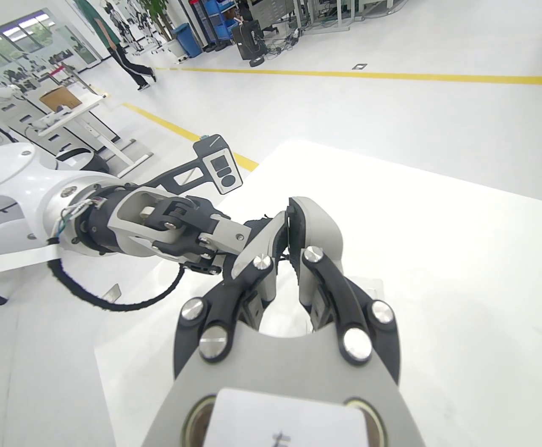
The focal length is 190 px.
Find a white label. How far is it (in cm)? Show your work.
Position in the image: (245, 418)
Edge pixels: (211, 417), (363, 417)
Size in pixels = 363 - 211 = 152 px
Actual size: about 3.6 cm
Distance from the camera = focal length * actual size / size in pixels = 190 * 3.6 / 152 = 4.5 cm
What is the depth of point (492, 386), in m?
0.188
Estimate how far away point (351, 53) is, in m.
2.326
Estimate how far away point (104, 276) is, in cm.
145.9
